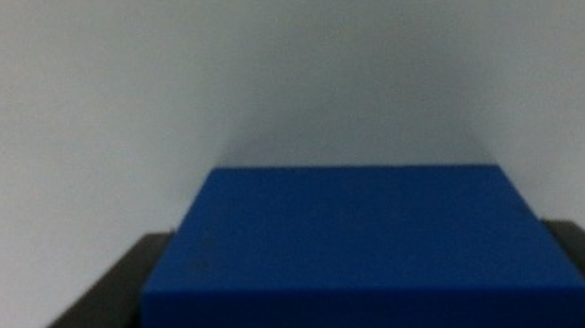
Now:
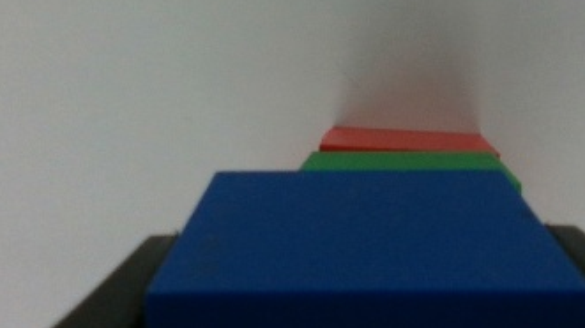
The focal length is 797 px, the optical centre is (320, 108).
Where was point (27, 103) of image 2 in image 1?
out of view
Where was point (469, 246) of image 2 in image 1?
on the gripper
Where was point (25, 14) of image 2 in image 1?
out of view
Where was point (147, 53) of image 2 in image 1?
out of view
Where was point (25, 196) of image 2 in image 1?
out of view
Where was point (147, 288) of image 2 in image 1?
on the gripper
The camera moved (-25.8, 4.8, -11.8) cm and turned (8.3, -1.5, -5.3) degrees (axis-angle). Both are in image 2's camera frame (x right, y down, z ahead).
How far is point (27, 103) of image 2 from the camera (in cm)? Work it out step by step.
In image 1: out of view, so can't triangulate
Depth ≈ 26.1 cm
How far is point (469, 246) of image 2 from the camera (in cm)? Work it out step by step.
In image 1: it moves with the camera, so can't triangulate
Depth ≈ 11.0 cm
